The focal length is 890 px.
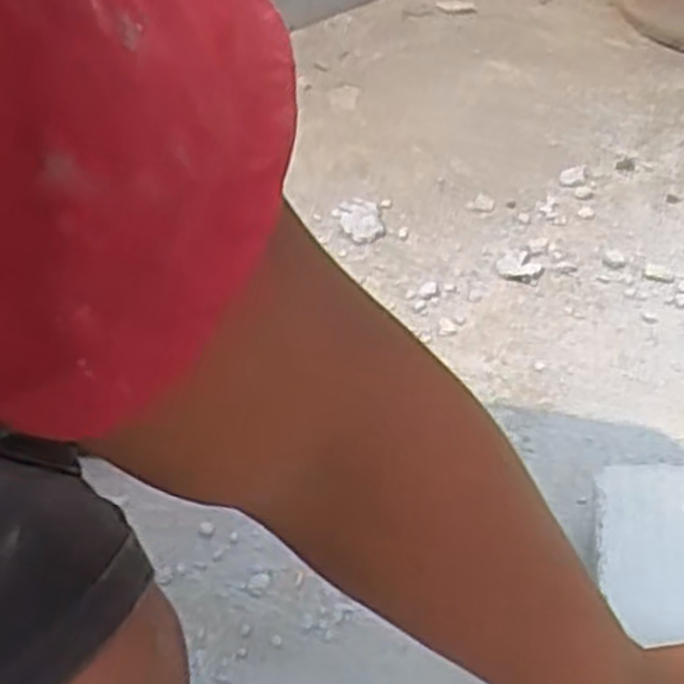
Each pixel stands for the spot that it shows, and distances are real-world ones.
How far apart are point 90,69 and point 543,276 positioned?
541 mm

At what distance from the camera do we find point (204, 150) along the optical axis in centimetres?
17.6

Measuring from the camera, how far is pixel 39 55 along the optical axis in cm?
14.7

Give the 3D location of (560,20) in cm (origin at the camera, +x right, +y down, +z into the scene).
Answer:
(21.7, -31.7, 86.4)

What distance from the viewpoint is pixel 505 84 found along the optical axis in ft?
2.70

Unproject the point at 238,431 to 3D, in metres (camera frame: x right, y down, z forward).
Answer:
(-0.022, 0.020, 0.208)

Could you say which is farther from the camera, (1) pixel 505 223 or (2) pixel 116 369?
(1) pixel 505 223

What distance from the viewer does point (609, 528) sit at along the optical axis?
443mm

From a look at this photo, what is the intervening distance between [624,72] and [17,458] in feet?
2.20

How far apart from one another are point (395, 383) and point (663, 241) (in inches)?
18.74

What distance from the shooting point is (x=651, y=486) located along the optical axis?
45.1 cm

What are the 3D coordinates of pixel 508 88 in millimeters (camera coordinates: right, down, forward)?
(156, -235, 820)

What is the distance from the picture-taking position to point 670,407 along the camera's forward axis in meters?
0.57

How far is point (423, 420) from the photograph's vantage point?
0.26 m

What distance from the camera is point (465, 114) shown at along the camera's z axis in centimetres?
80.9

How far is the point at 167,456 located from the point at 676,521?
31.0cm

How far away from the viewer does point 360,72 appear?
0.87 m

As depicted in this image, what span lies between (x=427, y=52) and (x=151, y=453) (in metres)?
0.75

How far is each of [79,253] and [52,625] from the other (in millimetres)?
133
